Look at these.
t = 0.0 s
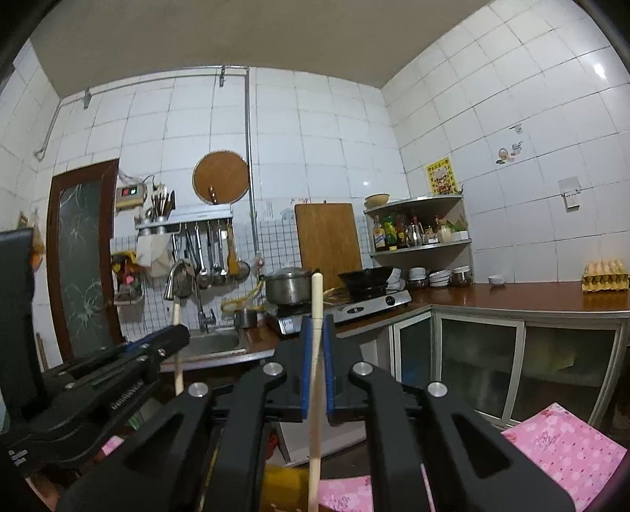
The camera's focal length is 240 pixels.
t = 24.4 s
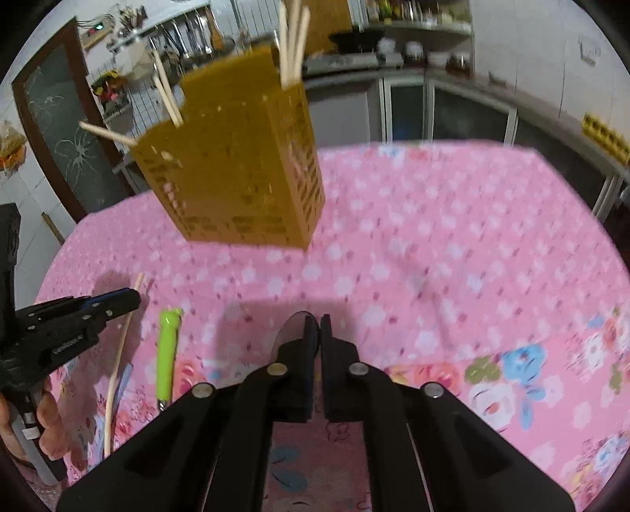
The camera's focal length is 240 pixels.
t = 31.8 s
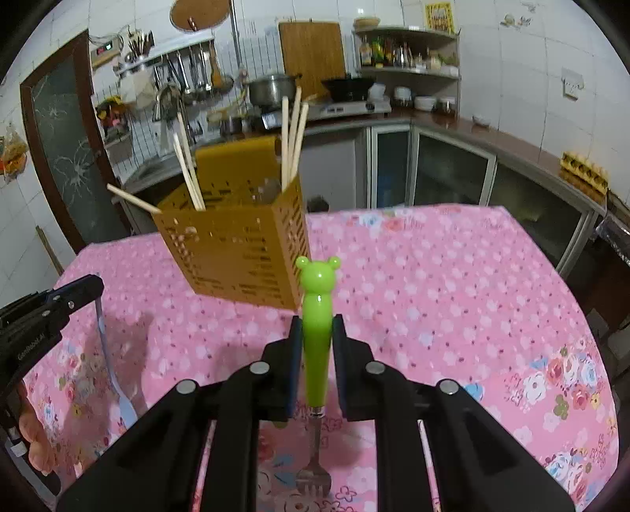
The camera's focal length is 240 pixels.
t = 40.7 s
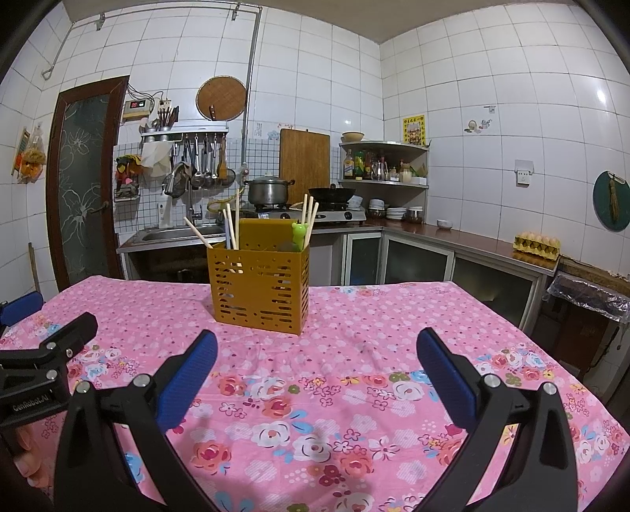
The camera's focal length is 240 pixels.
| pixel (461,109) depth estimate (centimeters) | 133.1 |
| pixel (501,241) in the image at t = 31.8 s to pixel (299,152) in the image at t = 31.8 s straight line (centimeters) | 32.6 |
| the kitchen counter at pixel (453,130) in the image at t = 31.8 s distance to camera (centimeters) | 89.3 |
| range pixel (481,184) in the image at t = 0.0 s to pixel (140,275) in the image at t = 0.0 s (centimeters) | 222.1 |
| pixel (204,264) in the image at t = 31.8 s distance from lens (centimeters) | 24.3 |
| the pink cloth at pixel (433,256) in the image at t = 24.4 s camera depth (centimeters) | 16.8 |
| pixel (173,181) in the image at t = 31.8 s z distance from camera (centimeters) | 87.5 |
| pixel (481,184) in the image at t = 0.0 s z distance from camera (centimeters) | 129.9 |
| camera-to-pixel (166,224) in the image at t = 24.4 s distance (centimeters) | 26.7 |
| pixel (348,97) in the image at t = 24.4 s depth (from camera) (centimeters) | 93.6 |
